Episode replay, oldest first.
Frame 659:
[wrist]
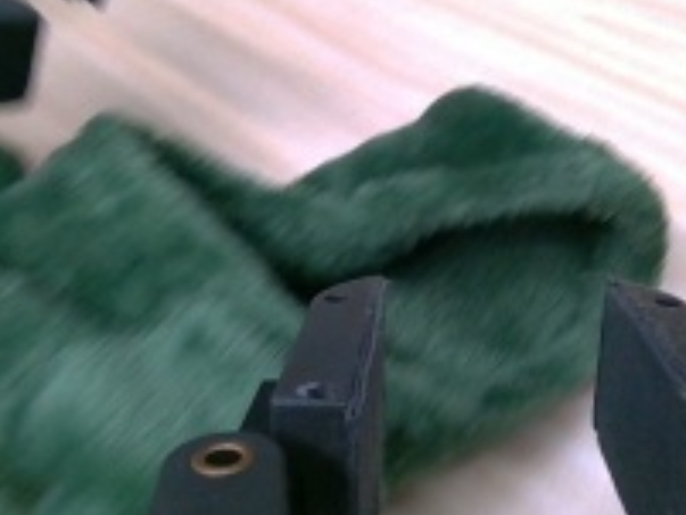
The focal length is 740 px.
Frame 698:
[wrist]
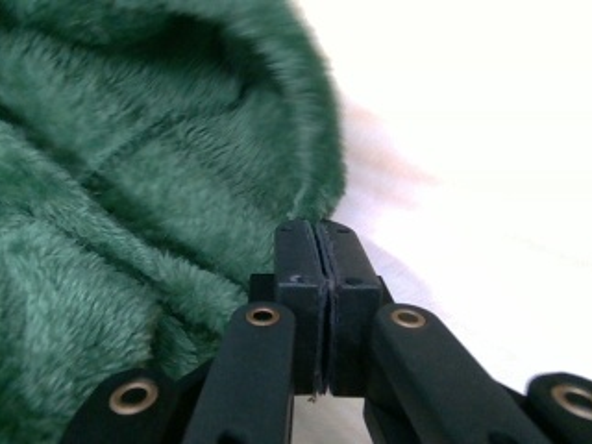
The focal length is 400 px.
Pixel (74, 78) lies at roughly 11 centimetres from the camera.
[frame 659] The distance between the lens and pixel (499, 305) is 18 centimetres.
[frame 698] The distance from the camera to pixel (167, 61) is 12 centimetres.
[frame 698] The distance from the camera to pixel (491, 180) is 14 centimetres.
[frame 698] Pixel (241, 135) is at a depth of 11 centimetres.
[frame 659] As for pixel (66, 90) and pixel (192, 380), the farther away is pixel (66, 90).
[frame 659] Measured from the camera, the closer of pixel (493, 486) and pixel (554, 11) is pixel (493, 486).
